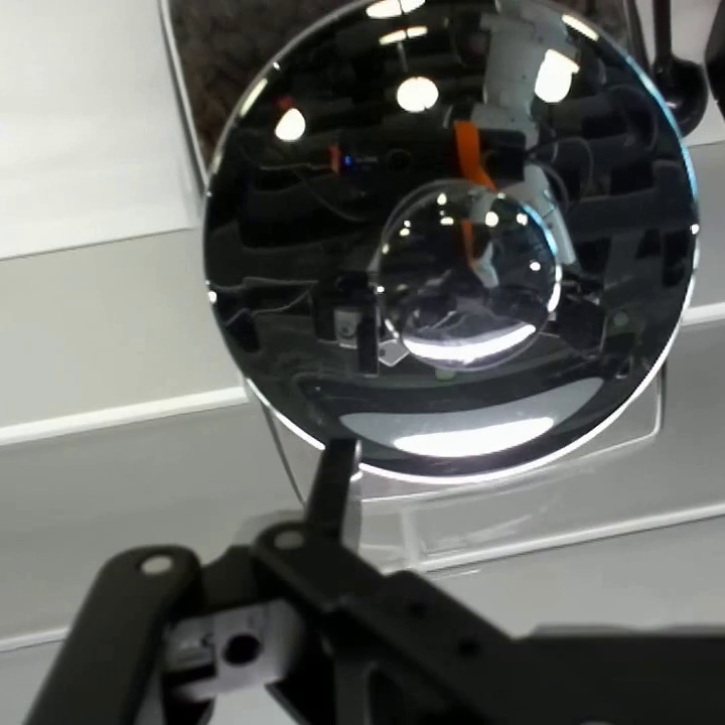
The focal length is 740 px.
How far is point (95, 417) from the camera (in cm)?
36.7
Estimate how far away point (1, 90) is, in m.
0.300
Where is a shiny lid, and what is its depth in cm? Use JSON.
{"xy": [452, 214], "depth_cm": 17.6}
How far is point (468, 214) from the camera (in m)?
0.177
